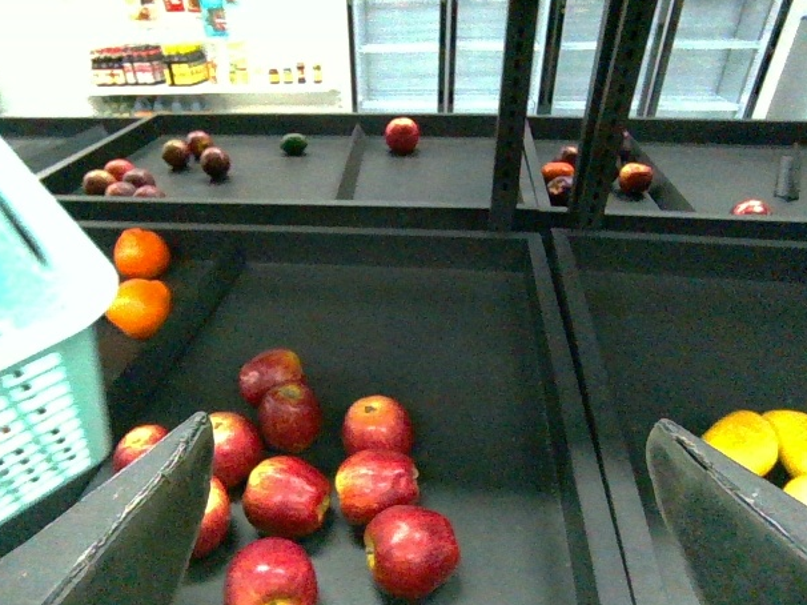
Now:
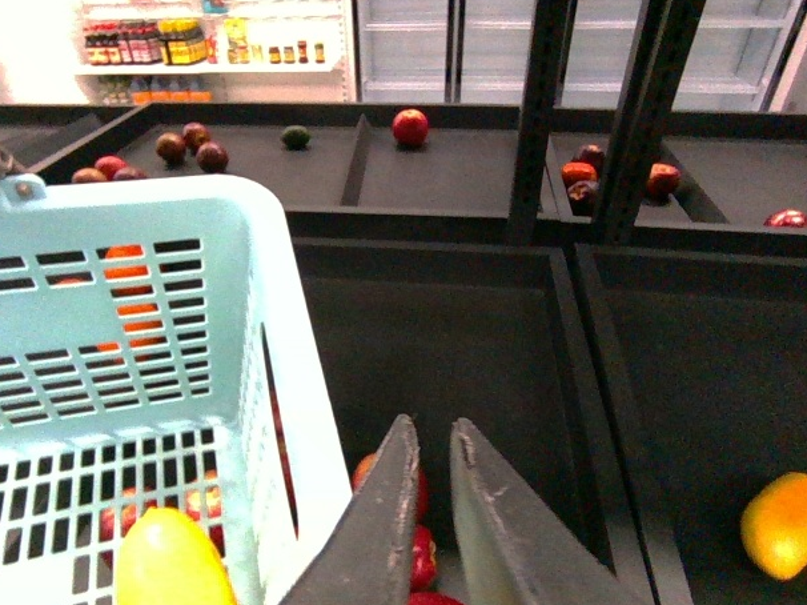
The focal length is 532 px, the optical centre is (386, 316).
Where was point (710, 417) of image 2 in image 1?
[672, 374]
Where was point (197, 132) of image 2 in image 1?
[201, 139]
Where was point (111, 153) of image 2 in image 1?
[119, 158]
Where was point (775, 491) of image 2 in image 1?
[723, 425]
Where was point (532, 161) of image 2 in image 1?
[509, 152]
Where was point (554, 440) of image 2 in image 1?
[529, 394]
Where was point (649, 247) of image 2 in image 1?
[620, 231]
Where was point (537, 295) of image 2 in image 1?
[517, 275]
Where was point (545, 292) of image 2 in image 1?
[524, 272]
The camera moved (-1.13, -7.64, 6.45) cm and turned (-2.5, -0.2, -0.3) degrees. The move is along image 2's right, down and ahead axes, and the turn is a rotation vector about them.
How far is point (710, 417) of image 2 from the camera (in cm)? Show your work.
Same point in image 1: (672, 374)
Lens distortion: small
Without the rotation = (672, 374) rotated by (2.5, 0.2, 0.3) degrees = (673, 352)
Parallax in y = 352 − 417 = -65 px
Pixels from centre = 352 − 316 = 36 px
Depth = (focal length × move down − pixels from centre × move ahead) ÷ parallax = (532 × (-7.64) − 36 × 6.45) ÷ (-65) = (-4064.48 − 232.2) ÷ (-65) = -4296.68 ÷ (-65) = 66.1 cm
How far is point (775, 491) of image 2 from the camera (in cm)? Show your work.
Same point in image 1: (723, 425)
Lens distortion: small
Without the rotation = (723, 425) rotated by (2.5, 0.2, 0.3) degrees = (722, 403)
Parallax in y = 403 − 491 = -88 px
Pixels from centre = 403 − 316 = 87 px
Depth = (focal length × move down − pixels from centre × move ahead) ÷ parallax = (532 × (-7.64) − 87 × 6.45) ÷ (-88) = (-4064.48 − 561.15) ÷ (-88) = -4625.63 ÷ (-88) = 52.6 cm
